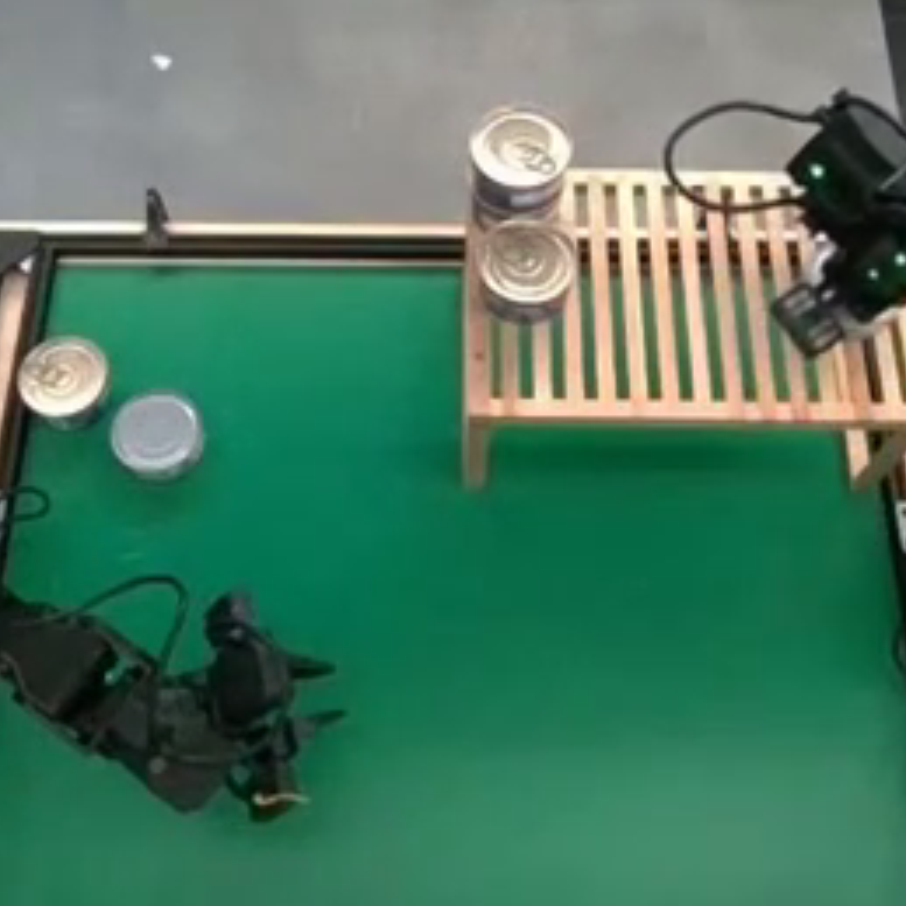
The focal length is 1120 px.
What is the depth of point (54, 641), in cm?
77.4
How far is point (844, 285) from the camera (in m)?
0.864
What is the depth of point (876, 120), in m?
0.747
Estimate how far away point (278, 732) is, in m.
0.882
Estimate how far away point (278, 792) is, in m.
0.848
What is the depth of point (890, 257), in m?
0.785
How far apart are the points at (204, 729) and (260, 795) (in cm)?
11.6
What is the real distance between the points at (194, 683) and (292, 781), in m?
0.107
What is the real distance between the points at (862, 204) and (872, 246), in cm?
5.6
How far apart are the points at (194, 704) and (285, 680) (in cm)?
7.3
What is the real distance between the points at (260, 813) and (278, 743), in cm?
5.3
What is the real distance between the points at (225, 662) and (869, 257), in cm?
57.1
